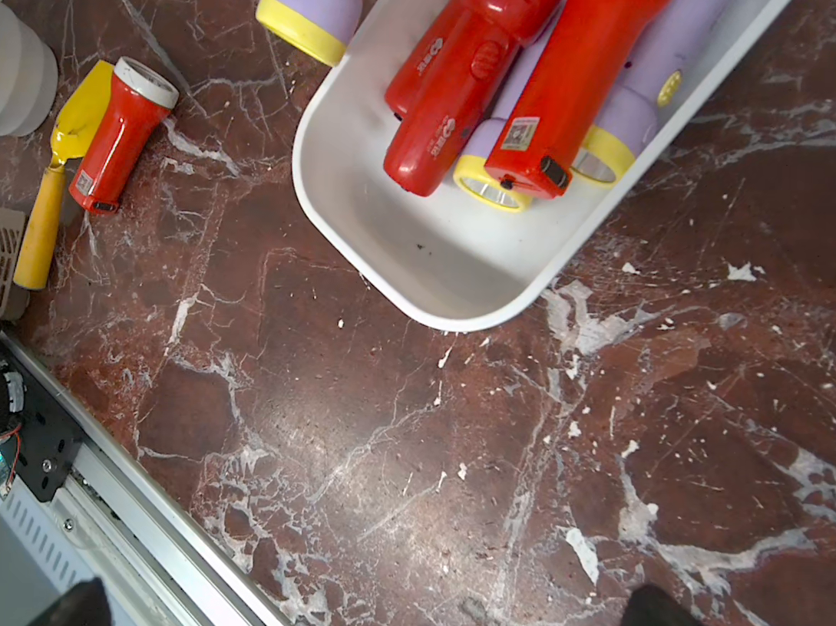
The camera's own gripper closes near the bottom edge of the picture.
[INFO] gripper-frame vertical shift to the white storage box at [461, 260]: 3 centimetres down
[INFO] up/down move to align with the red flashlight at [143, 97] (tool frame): 5 centimetres up
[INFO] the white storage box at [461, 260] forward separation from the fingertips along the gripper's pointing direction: 24 centimetres
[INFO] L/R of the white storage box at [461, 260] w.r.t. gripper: right
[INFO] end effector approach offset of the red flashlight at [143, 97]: 36 centimetres
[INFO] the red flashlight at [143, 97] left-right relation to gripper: left
